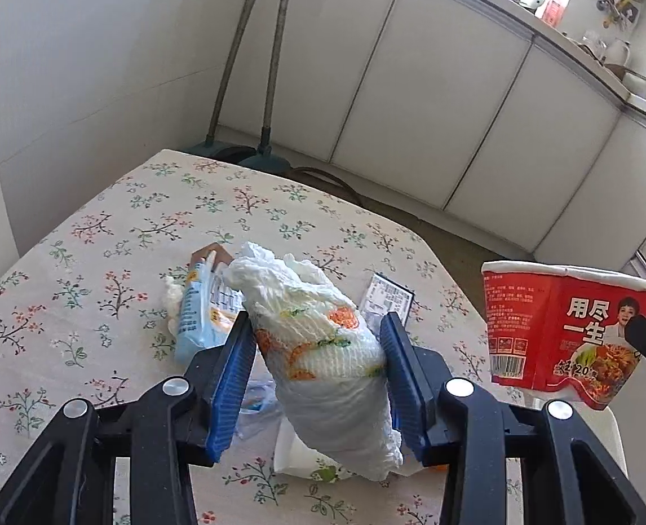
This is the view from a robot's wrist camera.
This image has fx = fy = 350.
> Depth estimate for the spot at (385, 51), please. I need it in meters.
The spot at (385, 51) appears at a camera distance of 0.809 m.
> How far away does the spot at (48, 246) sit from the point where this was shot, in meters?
Relative to the camera, the spot at (48, 246) sits at a depth of 0.297 m.
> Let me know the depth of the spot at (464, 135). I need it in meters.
The distance between the lens and the spot at (464, 135) is 0.915 m.
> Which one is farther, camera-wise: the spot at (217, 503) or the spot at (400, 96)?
Ranking the spot at (217, 503) and the spot at (400, 96) by depth, the farther comes out as the spot at (400, 96).
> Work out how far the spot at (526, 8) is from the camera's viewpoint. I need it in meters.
The spot at (526, 8) sits 0.936 m from the camera.
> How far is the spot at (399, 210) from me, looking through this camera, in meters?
Seen from the camera, the spot at (399, 210) lies at a depth of 1.137 m.
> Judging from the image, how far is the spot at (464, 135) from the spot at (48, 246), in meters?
The spot at (48, 246) lies at a distance from the spot at (464, 135) of about 1.015 m.
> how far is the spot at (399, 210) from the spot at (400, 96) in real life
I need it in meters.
The distance separating the spot at (400, 96) and the spot at (399, 210) is roughly 0.388 m.
